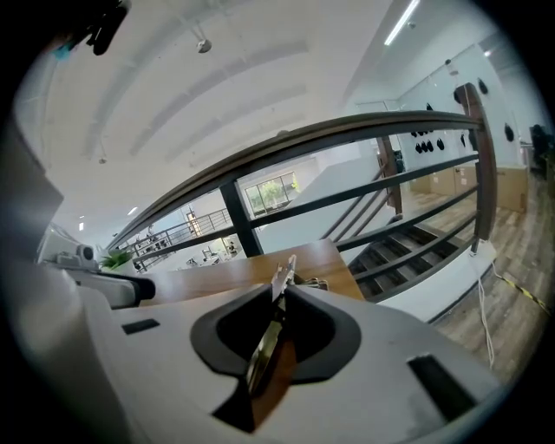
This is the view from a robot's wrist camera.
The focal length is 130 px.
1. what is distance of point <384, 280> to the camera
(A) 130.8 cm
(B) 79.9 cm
A
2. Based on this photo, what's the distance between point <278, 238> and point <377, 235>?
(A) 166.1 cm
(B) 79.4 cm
A
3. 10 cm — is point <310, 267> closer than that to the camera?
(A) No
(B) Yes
A
